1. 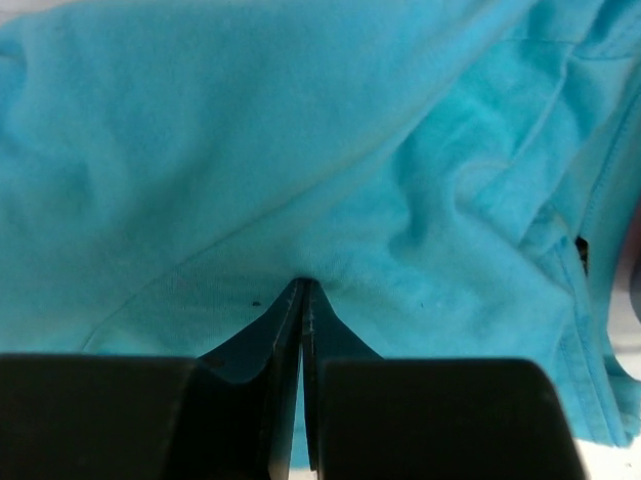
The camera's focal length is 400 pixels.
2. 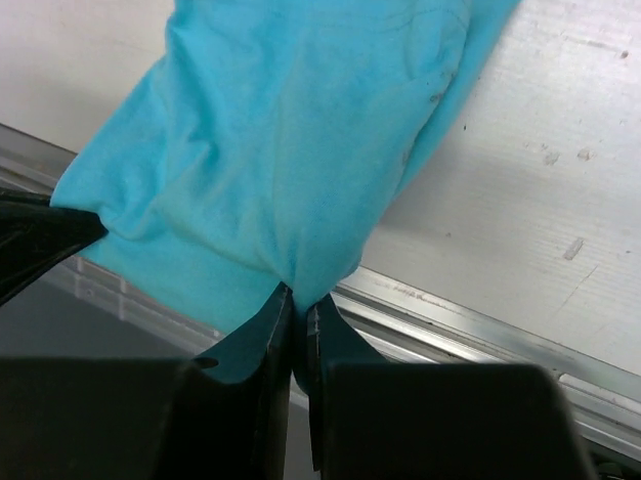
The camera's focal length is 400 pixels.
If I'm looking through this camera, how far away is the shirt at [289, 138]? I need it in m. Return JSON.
{"value_m": 0.180}
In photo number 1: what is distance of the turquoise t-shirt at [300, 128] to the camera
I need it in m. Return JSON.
{"value_m": 0.120}
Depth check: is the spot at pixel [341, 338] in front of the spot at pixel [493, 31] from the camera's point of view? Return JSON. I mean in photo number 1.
{"value": true}
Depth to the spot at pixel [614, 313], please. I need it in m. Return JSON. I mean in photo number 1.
{"value_m": 0.187}
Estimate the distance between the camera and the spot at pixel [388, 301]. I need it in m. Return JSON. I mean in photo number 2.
{"value_m": 0.272}
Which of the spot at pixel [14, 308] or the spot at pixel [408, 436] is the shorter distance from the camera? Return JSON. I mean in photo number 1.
{"value": "spot at pixel [408, 436]"}
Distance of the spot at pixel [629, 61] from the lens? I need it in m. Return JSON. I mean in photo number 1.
{"value_m": 0.131}
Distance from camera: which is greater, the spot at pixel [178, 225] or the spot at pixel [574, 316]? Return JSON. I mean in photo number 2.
{"value": "spot at pixel [574, 316]"}
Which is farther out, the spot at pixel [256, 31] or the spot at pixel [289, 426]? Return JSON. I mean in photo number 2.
{"value": "spot at pixel [289, 426]"}
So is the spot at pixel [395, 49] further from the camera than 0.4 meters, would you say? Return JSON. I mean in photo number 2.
{"value": false}
